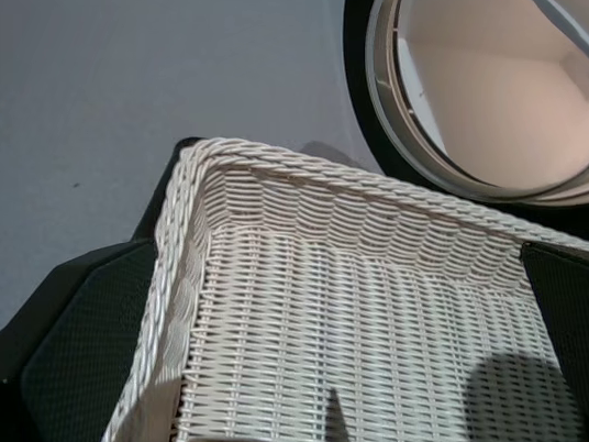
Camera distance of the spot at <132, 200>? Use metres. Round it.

It's 0.72 metres away.

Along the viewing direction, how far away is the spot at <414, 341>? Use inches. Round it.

About 12 inches.

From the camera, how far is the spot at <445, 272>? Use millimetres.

Roughly 338 millimetres from the viewpoint.

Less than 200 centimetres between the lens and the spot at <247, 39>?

yep

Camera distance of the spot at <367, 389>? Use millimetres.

Roughly 275 millimetres from the viewpoint.

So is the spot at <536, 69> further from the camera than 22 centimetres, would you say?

yep

